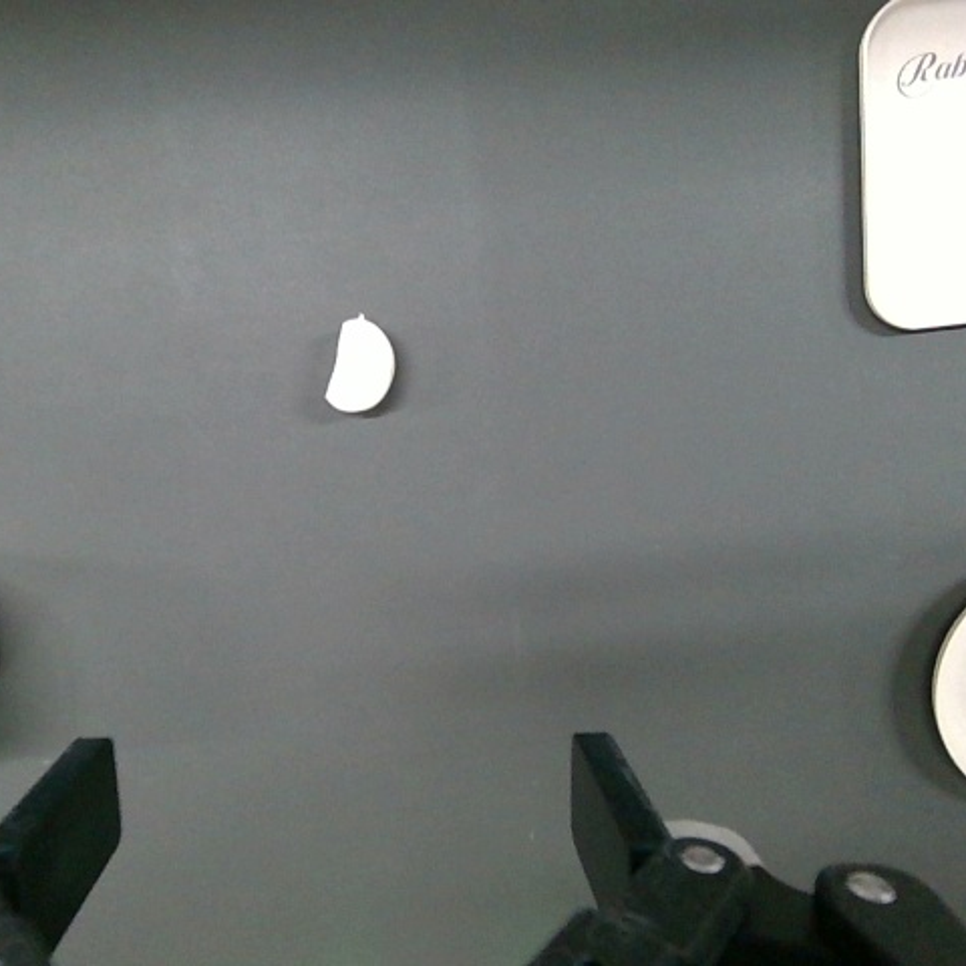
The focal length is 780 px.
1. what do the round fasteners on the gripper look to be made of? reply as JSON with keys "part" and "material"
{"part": "gripper fasteners", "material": "metal"}
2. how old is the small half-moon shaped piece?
Can't tell its age from a photo.
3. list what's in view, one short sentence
A small white half-moon shaped piece, a white rounded rectangular item with dark script lettering, a partly visible round white item, a bit of another pale curved item, and black gripper fingers, over a grey surface.
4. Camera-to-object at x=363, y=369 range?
Approx. 547 mm.
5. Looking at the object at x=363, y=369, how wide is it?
Approx. 44 mm.
